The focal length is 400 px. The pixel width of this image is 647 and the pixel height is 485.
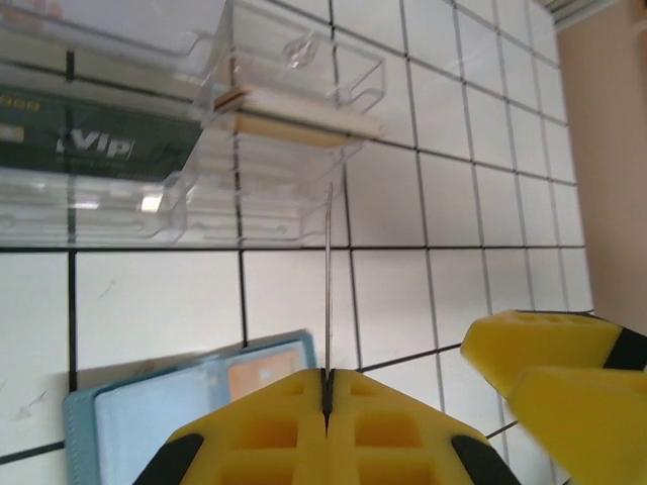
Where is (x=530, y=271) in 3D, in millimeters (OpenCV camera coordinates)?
(270, 34, 515)

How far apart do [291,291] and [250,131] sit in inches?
4.80

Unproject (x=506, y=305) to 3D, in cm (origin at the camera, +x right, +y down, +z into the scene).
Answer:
(21.8, 7.2, 46.9)

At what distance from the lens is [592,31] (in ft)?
2.23

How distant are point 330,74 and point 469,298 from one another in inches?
10.52

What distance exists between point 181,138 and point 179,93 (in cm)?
6.1

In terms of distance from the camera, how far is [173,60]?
18.2cm

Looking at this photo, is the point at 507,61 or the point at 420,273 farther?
the point at 507,61

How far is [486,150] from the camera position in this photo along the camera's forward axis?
48.6 cm

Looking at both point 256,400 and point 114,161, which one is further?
point 114,161

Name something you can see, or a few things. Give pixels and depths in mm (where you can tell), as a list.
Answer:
- clear acrylic rack [263,203]
- tan card [255,378]: 257 mm

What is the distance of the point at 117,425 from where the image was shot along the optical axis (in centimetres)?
20.2

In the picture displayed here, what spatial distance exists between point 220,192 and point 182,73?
0.09 metres

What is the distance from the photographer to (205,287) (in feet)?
0.84

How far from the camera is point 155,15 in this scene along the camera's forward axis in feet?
0.54

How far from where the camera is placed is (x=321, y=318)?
30.8 centimetres

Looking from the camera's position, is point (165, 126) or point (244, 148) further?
point (244, 148)

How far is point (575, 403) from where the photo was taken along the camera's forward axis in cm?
10.3
